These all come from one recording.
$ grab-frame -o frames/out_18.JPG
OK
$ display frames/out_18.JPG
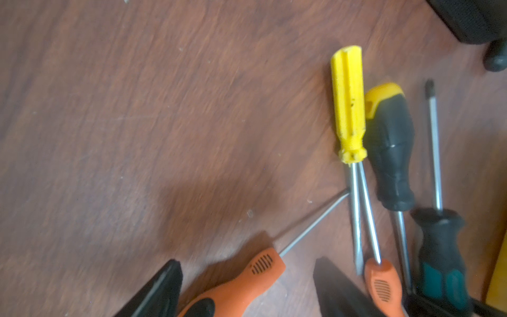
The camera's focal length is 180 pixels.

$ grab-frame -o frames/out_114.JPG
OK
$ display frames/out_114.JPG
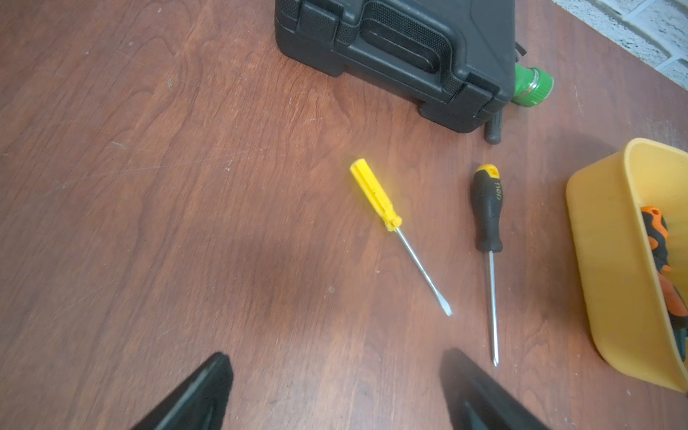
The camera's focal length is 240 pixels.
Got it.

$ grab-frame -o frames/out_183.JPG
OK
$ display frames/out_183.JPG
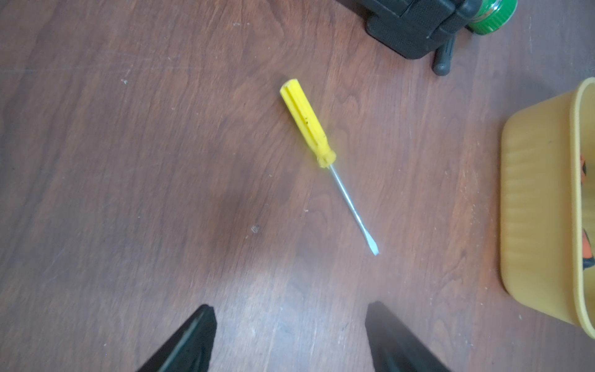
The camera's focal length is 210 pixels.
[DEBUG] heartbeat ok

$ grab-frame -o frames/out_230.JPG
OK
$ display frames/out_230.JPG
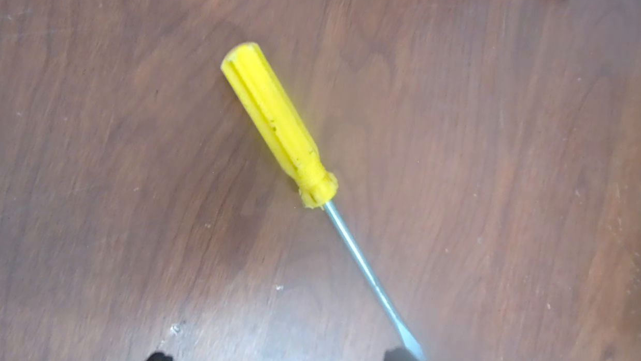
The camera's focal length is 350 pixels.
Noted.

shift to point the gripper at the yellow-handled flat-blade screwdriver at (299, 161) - right 1 centimeter, up 2 centimeters
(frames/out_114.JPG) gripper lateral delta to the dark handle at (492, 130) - right 18 centimeters
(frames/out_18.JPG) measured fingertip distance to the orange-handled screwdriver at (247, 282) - 2 centimeters
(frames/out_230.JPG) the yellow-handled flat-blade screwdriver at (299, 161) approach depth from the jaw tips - 7 centimeters
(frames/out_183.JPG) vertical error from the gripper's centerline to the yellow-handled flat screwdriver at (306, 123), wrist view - up 6 centimeters
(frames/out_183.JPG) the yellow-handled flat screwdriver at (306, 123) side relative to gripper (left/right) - right
